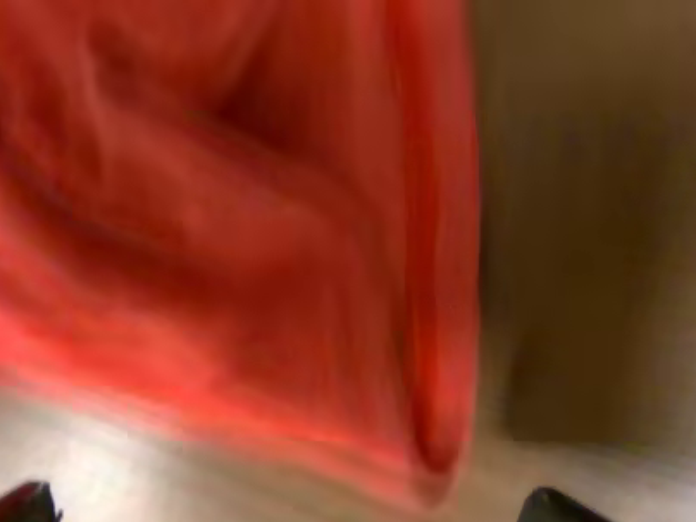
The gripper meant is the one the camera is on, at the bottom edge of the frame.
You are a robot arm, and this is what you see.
the fabric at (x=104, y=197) offset from fingertips	Left by 5 centimeters, up by 4 centimeters, forward by 7 centimeters.
